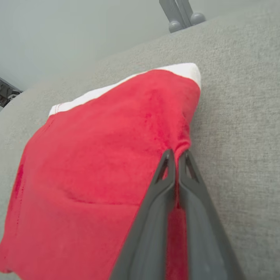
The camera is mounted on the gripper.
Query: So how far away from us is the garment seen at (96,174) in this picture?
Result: 14.0 centimeters.
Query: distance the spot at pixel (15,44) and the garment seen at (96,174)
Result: 95.2 centimeters.
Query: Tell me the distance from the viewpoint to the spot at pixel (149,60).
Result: 25.3 centimeters.
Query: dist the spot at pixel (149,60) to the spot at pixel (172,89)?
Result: 14.3 centimeters.
